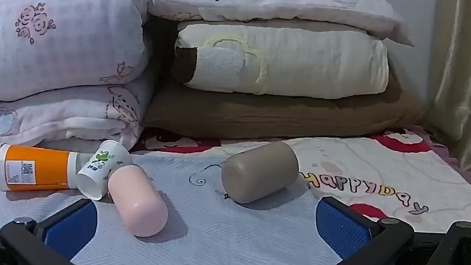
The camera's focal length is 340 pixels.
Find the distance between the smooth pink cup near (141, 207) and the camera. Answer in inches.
Approximately 16.7 inches.
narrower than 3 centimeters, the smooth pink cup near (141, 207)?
No.
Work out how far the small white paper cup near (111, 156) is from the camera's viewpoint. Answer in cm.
Approximately 52.6 centimeters.
